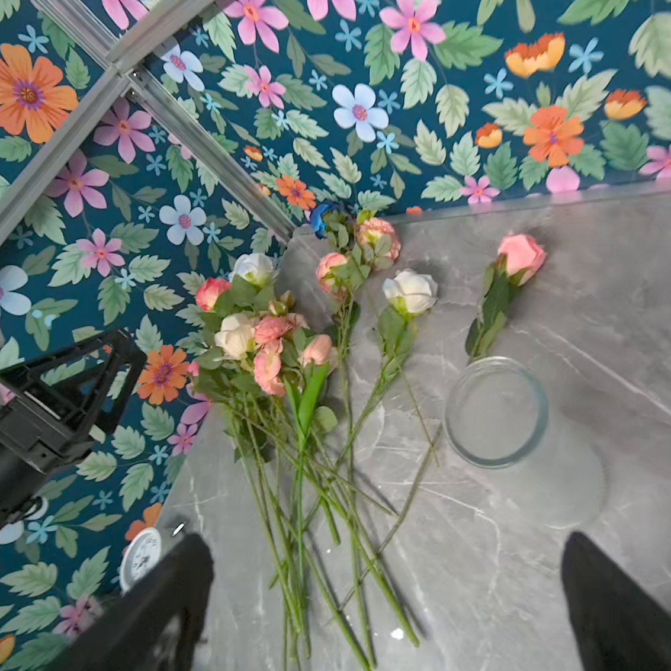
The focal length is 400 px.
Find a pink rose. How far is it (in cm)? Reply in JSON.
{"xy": [522, 251], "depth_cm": 48.6}
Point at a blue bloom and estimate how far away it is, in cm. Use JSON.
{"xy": [586, 57], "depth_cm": 40.9}
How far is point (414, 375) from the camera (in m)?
0.54
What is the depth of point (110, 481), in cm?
69.5
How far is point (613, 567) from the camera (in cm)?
7.9
